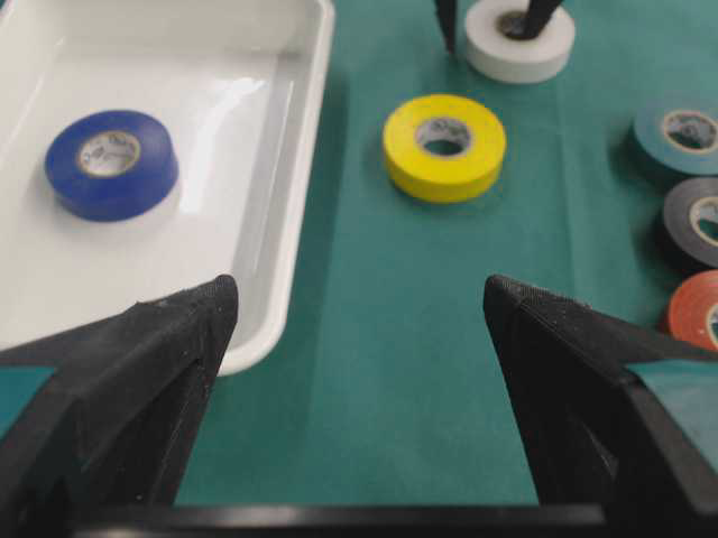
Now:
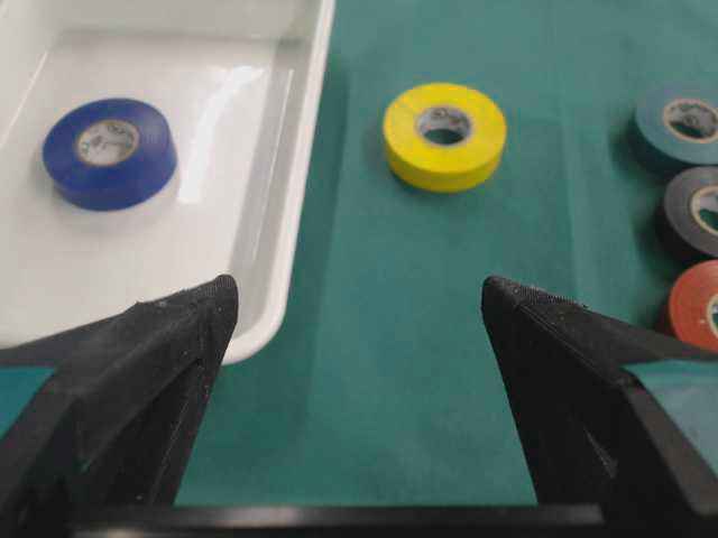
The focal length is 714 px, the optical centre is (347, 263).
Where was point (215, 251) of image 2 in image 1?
[216, 260]
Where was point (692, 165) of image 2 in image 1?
[691, 175]
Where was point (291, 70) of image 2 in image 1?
[291, 81]
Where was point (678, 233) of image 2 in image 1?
[677, 243]
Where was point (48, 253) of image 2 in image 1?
[50, 263]
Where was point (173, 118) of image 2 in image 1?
[174, 129]
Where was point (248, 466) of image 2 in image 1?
[248, 475]
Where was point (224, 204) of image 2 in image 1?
[225, 214]
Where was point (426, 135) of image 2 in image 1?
[427, 146]
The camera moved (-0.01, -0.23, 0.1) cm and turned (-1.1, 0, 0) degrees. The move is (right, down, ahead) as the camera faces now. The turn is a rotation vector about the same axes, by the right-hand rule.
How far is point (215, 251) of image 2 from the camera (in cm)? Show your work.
Match in image 1: (216, 260)
Lens distortion: small
With the camera's turn undone = (216, 260) rotated by (1.1, 0, 0) degrees = (216, 246)
Shift in y = 246 − 251 = -5 px, too small to triangulate
Depth ≈ 40.6 cm
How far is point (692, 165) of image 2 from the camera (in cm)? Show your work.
Match in image 1: (691, 175)
Lens distortion: small
With the camera's turn undone = (691, 175) rotated by (1.1, 0, 0) degrees = (692, 161)
Shift in y = 161 − 165 = -4 px, too small to triangulate
Depth ≈ 42.1 cm
